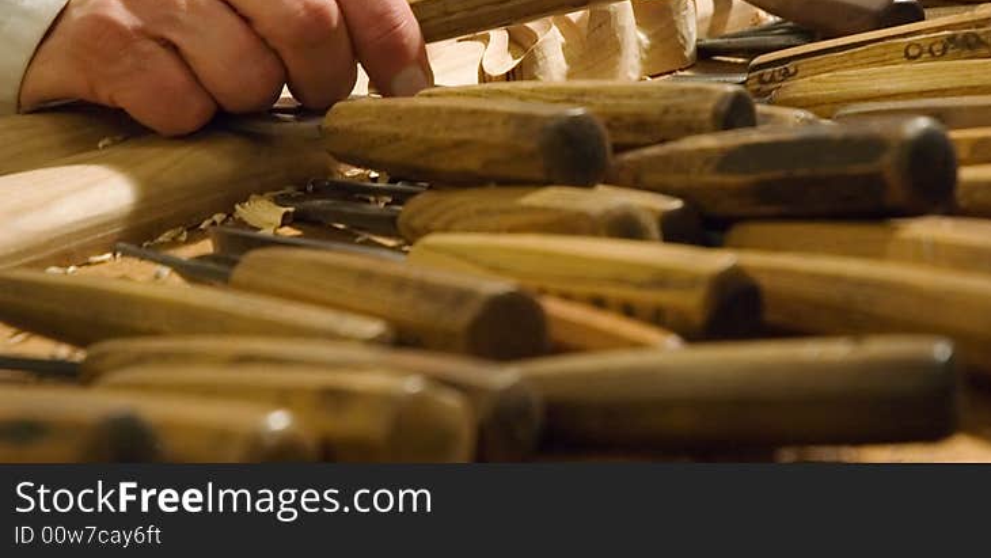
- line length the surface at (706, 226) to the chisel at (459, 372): 13.7 cm
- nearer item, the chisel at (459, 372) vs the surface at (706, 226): The chisel at (459, 372)
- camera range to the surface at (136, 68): 84.5 cm
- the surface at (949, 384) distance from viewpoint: 59.6 cm
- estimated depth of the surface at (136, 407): 59.2 cm
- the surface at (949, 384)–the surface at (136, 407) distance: 21.9 cm
